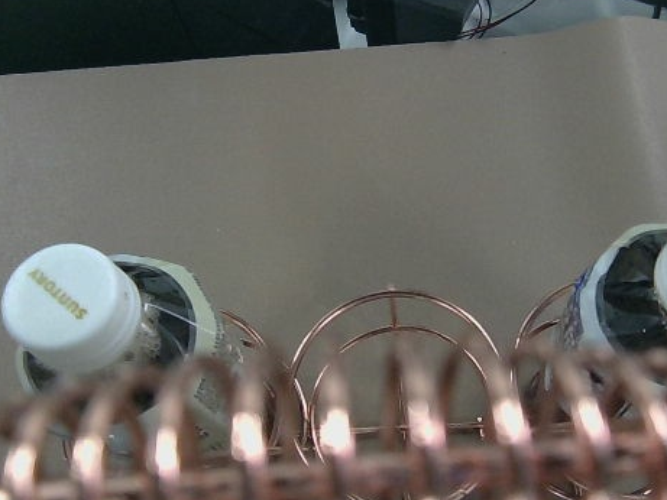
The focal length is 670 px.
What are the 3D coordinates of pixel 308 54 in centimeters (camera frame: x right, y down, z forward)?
(-1.6, -13.1, 45.7)

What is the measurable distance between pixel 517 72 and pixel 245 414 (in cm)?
35.6

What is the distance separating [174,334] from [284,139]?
0.828 feet

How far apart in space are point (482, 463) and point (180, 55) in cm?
45.0

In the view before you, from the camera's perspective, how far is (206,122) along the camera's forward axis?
446 mm

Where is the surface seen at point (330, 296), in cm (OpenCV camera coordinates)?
(-0.2, 2.7, 39.3)

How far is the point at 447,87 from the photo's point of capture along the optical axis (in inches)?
17.16

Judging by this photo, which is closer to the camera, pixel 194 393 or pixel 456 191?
pixel 194 393

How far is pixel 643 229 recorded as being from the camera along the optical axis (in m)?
0.205

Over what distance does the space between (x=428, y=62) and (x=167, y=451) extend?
0.363 meters

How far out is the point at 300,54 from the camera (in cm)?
45.7

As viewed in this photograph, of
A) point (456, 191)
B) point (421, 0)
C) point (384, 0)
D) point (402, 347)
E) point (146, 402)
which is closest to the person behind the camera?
point (146, 402)

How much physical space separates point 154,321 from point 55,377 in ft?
0.105

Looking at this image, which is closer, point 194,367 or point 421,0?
point 194,367

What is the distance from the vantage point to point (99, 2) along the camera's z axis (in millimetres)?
465

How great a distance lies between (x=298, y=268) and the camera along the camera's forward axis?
0.401m

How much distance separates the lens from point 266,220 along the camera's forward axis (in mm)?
415

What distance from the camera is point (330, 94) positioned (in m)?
0.443

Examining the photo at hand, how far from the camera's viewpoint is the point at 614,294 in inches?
7.60

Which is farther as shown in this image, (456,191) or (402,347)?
(456,191)

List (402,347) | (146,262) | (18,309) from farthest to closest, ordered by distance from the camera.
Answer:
(402,347) > (146,262) > (18,309)

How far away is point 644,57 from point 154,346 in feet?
1.235

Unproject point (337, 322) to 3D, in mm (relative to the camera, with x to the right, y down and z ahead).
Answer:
(3, 42, 386)
